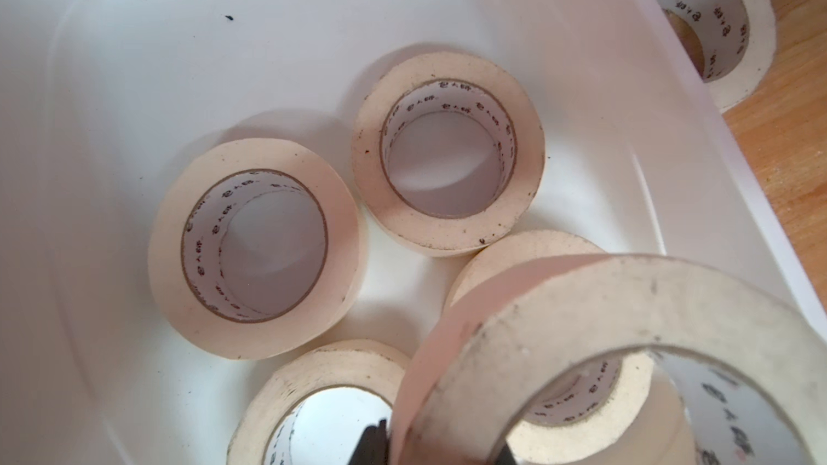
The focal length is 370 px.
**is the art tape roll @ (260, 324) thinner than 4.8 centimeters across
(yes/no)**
No

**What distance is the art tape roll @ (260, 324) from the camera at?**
About 19.6 centimeters.

